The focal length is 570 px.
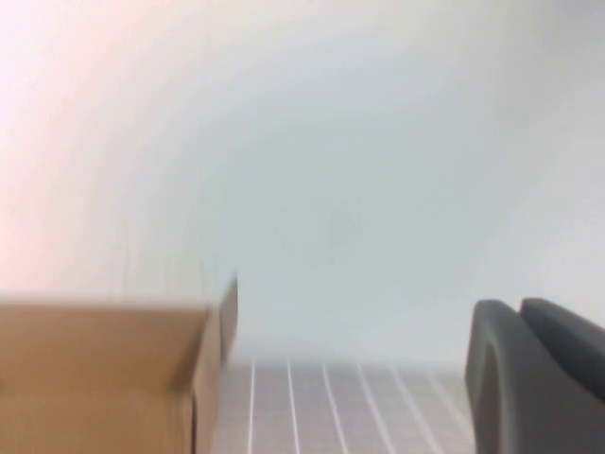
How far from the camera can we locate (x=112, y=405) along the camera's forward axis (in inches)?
15.26

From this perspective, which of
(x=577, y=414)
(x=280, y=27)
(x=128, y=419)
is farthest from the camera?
(x=280, y=27)

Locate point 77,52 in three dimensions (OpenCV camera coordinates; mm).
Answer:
(-222, -186, 589)

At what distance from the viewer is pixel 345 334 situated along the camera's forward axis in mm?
676

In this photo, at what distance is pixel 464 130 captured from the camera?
0.622m

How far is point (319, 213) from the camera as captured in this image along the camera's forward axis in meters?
0.636

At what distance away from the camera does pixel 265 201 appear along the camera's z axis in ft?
2.066

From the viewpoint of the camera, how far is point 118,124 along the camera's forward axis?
60.5cm

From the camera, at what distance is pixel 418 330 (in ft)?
2.226

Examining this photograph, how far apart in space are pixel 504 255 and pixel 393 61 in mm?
255

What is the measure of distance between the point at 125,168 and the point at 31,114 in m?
0.109

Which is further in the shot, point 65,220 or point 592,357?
point 65,220

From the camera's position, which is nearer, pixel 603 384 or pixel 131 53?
pixel 603 384

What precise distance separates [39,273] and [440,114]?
18.74 inches

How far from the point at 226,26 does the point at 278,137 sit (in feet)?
0.408

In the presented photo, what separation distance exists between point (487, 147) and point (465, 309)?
7.53 inches

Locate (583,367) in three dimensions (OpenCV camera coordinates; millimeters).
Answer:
(44, 21, 88)

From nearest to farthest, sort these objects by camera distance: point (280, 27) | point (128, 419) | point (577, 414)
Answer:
point (577, 414), point (128, 419), point (280, 27)

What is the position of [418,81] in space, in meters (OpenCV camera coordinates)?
(0.132, -0.162, 0.608)

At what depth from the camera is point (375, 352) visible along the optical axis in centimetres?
68.3

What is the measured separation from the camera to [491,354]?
9.9cm

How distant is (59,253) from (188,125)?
0.667 feet

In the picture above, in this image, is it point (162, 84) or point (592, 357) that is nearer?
point (592, 357)
